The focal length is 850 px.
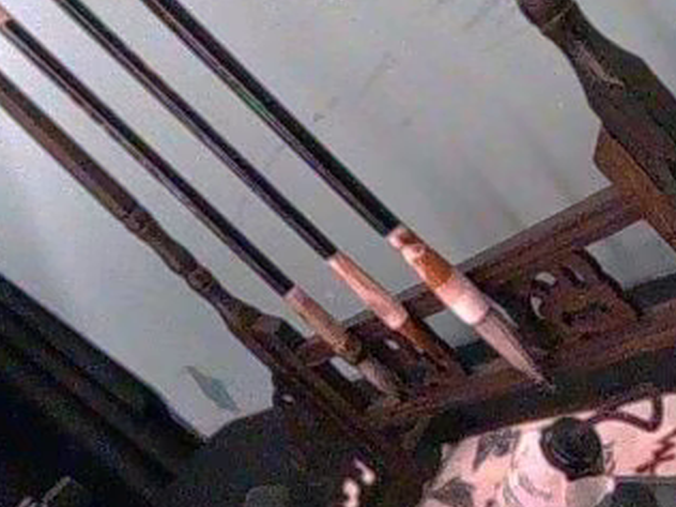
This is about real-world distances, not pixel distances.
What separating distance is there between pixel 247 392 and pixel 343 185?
623 millimetres

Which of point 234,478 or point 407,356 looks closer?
point 407,356

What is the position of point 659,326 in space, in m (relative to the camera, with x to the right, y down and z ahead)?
(0.105, 0.024, 0.266)

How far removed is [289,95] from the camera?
18.98 inches

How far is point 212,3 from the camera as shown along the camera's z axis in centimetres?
46.1

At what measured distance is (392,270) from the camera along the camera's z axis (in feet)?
1.780

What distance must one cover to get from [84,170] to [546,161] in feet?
0.726

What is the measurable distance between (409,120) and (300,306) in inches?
5.35

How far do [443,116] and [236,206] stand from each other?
0.719 ft

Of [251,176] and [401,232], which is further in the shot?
[251,176]

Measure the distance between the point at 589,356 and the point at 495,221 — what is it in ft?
0.586

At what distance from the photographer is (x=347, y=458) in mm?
432

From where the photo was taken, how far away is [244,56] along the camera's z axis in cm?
47.8

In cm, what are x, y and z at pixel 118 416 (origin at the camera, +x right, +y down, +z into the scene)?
(-25.9, 19.4, 102.9)

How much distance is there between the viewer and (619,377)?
37.4 cm

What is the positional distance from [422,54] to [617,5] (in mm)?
105

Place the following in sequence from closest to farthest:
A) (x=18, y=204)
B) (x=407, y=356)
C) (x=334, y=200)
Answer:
1. (x=407, y=356)
2. (x=334, y=200)
3. (x=18, y=204)

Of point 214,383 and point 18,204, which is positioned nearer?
point 18,204

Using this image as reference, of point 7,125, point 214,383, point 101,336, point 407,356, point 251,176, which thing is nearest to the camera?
point 251,176

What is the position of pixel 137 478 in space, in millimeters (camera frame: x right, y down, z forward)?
(-236, 267, 1026)

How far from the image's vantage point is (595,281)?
27.2cm

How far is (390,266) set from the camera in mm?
541

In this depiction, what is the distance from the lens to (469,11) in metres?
0.373
